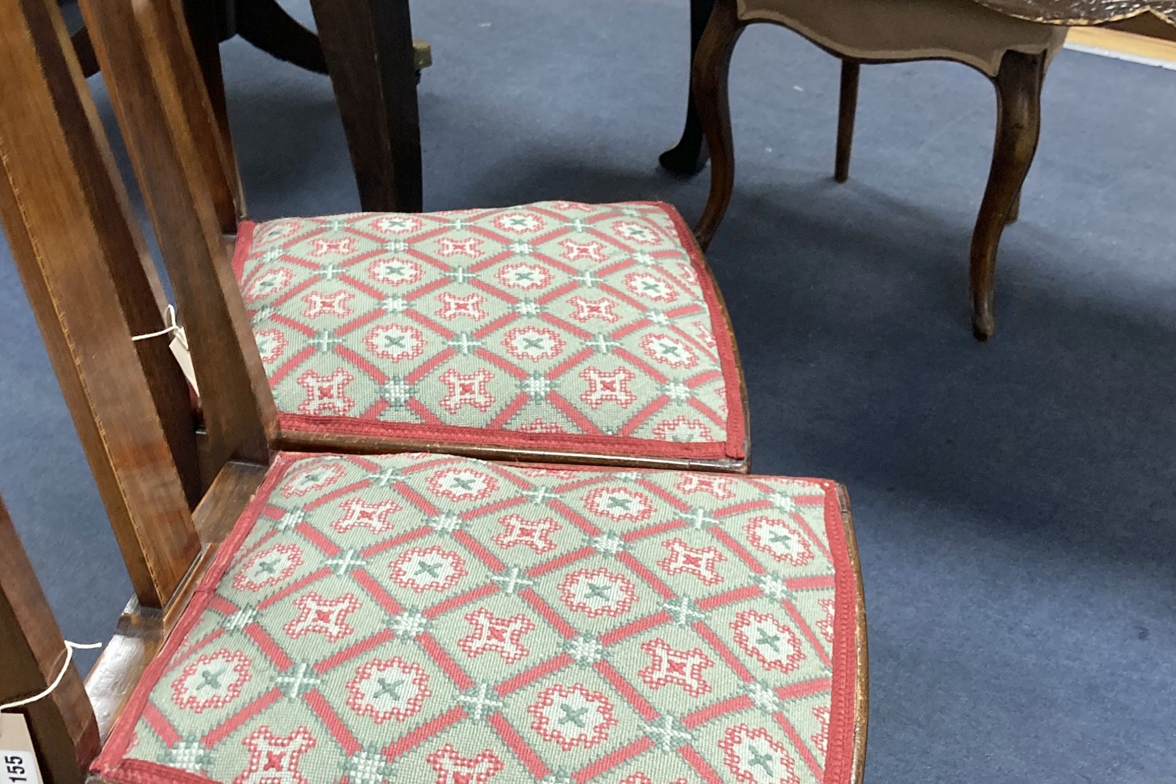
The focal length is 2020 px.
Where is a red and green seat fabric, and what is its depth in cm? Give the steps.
Pixel: (534, 690)
Edge pixels: (176, 635), (855, 733)
Apparent span = sqrt((855 - 176)**2 + (733 - 635)**2) = 686 px
True span ~ 41.7 cm
Depth = focal length * true span / apparent span = 2020 * 41.7 / 686 = 122.8 cm
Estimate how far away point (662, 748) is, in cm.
119.9
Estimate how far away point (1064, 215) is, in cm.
248.3
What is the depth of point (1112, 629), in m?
1.847
